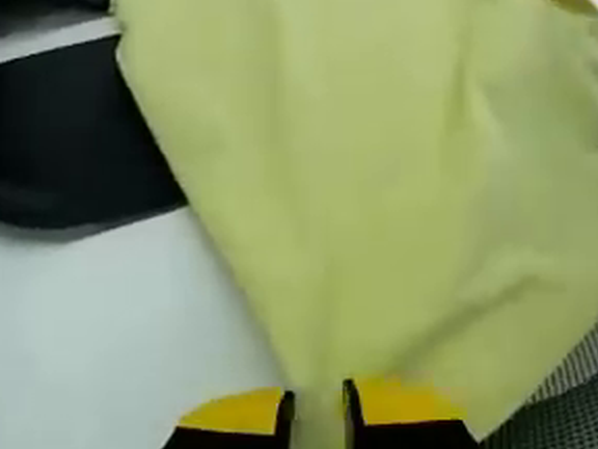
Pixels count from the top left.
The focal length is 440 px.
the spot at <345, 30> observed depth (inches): 8
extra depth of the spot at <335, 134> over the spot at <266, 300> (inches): 1
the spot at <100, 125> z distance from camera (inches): 6
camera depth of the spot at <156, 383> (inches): 5
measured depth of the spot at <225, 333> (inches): 6
